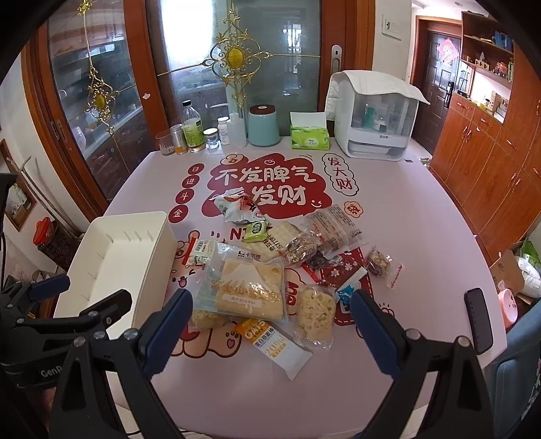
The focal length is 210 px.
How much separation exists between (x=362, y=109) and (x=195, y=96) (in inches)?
22.93

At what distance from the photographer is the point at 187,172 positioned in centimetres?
60.4

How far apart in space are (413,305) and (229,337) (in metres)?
0.341

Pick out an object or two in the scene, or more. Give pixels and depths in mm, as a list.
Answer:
- mountain (248, 287): 314 mm
- yellow crisp-rice cake (315, 314): 294 mm
- green tissue box (309, 136): 618 mm
- small green sachet (255, 229): 403 mm
- orange-and-white oat bar wrapper (276, 344): 277 mm
- teal canister (263, 125): 615 mm

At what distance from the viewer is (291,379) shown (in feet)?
0.820

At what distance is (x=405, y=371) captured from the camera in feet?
0.158

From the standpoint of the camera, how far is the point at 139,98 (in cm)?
55.1

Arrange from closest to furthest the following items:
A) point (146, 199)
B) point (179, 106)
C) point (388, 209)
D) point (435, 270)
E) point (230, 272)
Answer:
point (230, 272) → point (435, 270) → point (388, 209) → point (146, 199) → point (179, 106)

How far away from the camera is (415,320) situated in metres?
0.290

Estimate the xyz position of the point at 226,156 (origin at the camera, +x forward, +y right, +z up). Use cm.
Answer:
(65.1, -15.2, 25.6)

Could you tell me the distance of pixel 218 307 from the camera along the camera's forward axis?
0.291 m

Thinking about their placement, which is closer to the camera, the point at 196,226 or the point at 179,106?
the point at 196,226

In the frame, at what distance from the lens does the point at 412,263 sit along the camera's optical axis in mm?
368

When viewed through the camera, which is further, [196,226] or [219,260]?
[196,226]

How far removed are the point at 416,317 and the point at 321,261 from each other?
8.76 inches

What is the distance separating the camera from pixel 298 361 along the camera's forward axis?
265mm

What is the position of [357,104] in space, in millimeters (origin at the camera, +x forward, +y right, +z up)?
(475, 249, 368)

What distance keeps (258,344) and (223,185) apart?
1.361 ft
